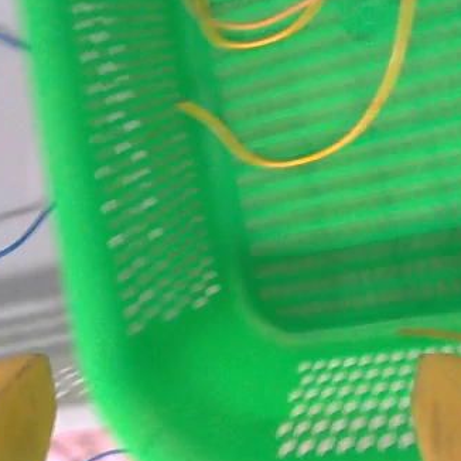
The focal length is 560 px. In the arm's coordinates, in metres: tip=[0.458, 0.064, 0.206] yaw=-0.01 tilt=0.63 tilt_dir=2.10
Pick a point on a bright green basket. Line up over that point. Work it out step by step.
Bright green basket: at (133, 194)
Going straight down, the gripper lands at: (367, 273)
Error right in the picture ≈ -0.089 m
Error up in the picture ≈ 0.038 m
Picture right, in the arm's axes = (cos(yaw), sin(yaw)) = (cos(-0.01), sin(-0.01)) = (1.000, -0.010)
Picture up, in the arm's axes = (-sin(yaw), cos(yaw)) = (0.010, 1.000)
Move = error right × picture right + error up × picture up = -0.089 × (1.000, -0.010) + 0.038 × (0.010, 1.000) = (-0.089, 0.039) m
Goal = tip + move = (0.458, 0.064) + (-0.089, 0.039) = (0.369, 0.103) m
Length of the move = √((-0.089)² + 0.039²) = 0.097 m
Lined up already (within 0.02 m)? 0.097 ≥ 0.02, so no
